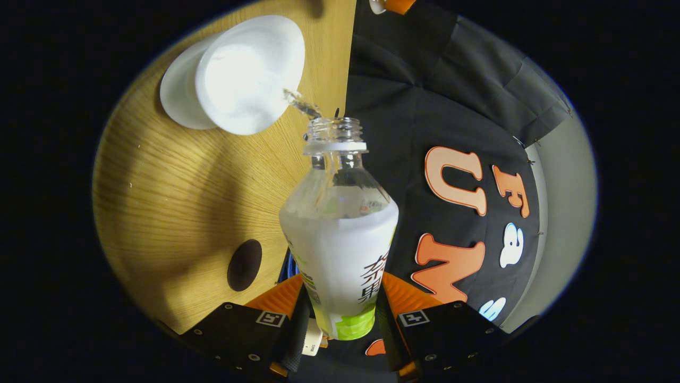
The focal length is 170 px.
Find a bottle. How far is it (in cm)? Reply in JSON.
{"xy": [338, 216], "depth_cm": 6.4}
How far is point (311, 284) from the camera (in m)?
0.083
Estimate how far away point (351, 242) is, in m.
0.063
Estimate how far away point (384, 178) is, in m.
0.588
